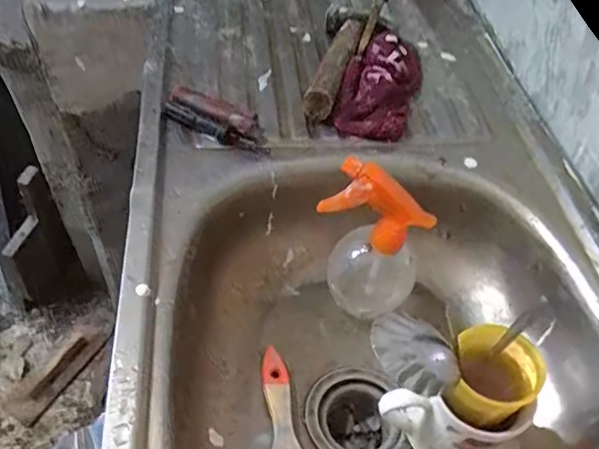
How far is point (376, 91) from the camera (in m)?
0.601
